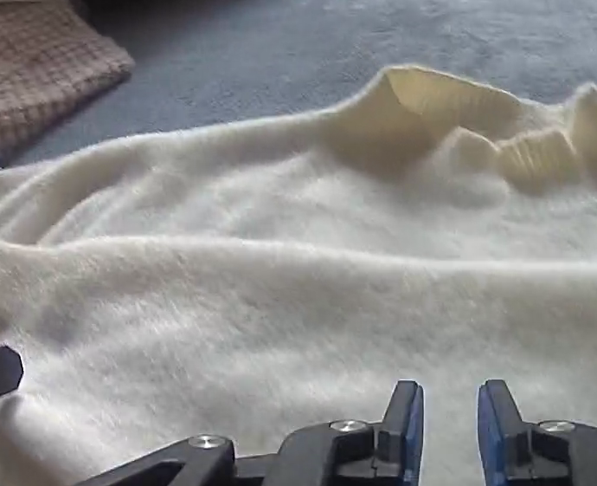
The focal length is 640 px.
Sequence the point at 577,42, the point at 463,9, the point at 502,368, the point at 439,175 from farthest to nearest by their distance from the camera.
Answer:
the point at 463,9
the point at 577,42
the point at 439,175
the point at 502,368

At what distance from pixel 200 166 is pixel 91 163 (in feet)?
0.241

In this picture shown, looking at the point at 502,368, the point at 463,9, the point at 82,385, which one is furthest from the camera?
the point at 463,9

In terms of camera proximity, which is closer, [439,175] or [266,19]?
[439,175]

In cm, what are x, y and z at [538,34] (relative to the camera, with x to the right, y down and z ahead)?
(17.3, -15.7, 43.8)

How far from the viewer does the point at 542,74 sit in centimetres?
38.7

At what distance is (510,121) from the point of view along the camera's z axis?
317mm

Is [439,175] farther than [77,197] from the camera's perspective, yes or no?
No

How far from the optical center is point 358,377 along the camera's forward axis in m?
0.224

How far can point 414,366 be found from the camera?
0.730 feet

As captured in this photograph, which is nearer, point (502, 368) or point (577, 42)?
point (502, 368)

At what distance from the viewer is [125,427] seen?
0.228m

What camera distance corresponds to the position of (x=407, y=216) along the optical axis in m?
0.288

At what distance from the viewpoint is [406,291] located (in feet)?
0.811

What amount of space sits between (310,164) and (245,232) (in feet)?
0.185

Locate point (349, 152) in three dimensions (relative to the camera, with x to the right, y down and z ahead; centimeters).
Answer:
(2.6, -4.7, 33.4)

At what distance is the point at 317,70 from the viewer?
0.450m

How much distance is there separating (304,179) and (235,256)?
0.067m

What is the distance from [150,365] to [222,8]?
466 mm

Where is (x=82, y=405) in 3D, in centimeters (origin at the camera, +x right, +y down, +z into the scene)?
(-8.8, 6.3, 24.2)

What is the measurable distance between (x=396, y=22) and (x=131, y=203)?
276mm

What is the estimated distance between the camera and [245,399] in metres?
0.227

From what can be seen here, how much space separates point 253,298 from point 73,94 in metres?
0.310
